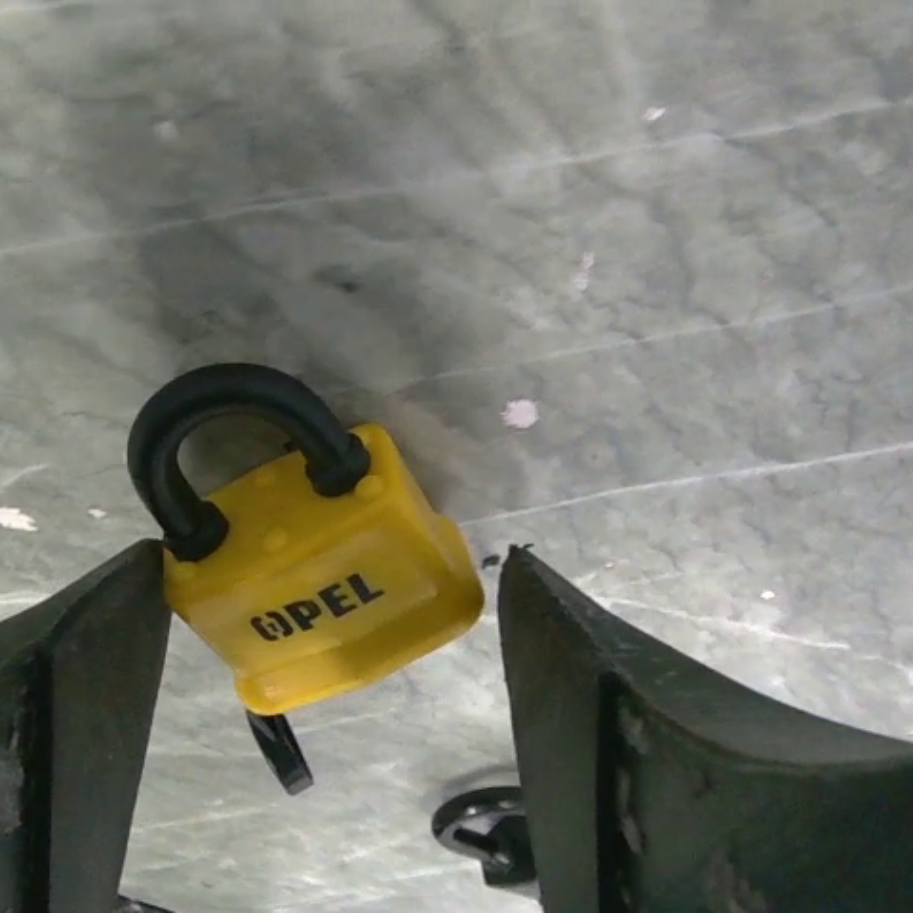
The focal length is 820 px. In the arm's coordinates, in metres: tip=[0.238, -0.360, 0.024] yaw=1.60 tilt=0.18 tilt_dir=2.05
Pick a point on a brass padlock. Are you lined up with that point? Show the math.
Brass padlock: at (322, 584)
Where the gripper would land: (335, 557)
Gap right in the picture ≈ -0.004 m
Gap up in the picture ≈ 0.011 m, ignoring height (the point only appears below the landing spot because of the viewpoint)
Picture right, in the arm's axes = (cos(yaw), sin(yaw)) = (cos(1.60), sin(1.60)) = (-0.029, 1.000)
Picture up, in the arm's axes = (-sin(yaw), cos(yaw)) = (-1.000, -0.029)
Move = gap right × picture right + gap up × picture up = -0.004 × (-0.029, 1.000) + 0.011 × (-1.000, -0.029) = (-0.011, -0.004) m
New position = tip + move = (0.238, -0.360) + (-0.011, -0.004) = (0.227, -0.364) m
Length of the move = √((-0.011)² + (-0.004)²) = 0.012 m
Lined up (within 0.02 m)? 0.012 < 0.02, so yes
